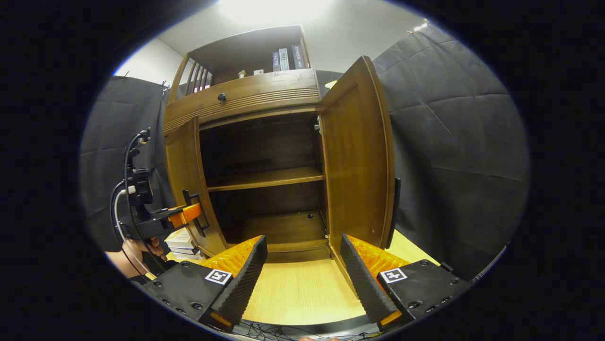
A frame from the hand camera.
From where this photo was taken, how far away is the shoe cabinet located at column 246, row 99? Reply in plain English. From where the picture was taken, the shoe cabinet located at column 246, row 99 is about 36.4 centimetres away.
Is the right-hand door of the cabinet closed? No, the right-hand door is swung open.
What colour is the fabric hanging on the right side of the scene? Dark grey or black
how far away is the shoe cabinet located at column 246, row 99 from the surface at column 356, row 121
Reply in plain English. The distance from the surface at column 356, row 121 to the shoe cabinet located at column 246, row 99 is 33.6 centimetres.
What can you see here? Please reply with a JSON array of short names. ["wooden cabinet", "open cabinet doors", "drawer with a knob", "books", "dark fabric curtains", "gripper jaws", "black and orange device", "square printed markers", "light wooden surface"]
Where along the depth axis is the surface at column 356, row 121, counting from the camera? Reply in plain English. The camera sees the surface at column 356, row 121 at a depth of 18.6 centimetres.
